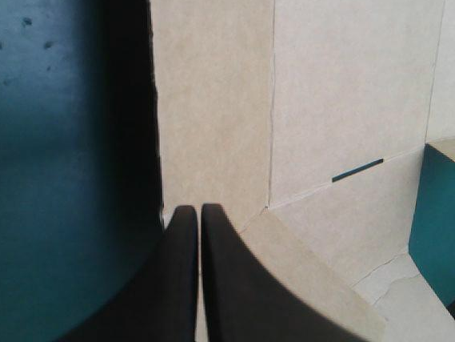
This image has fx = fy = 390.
Tell me whether the jaws would still fall short of the box seen at column 343, row 78 once pushed 10 centimeters along their axis. Answer: Yes
State the up/down offset of the box seen at column 343, row 78 from the gripper's pointing line in the gripper frame. No need to be exact. Answer: Up: 1 centimeter
Which side of the fingers is the box seen at column 343, row 78 on, and how far over? No need to be exact. Answer: Right: 10 centimeters
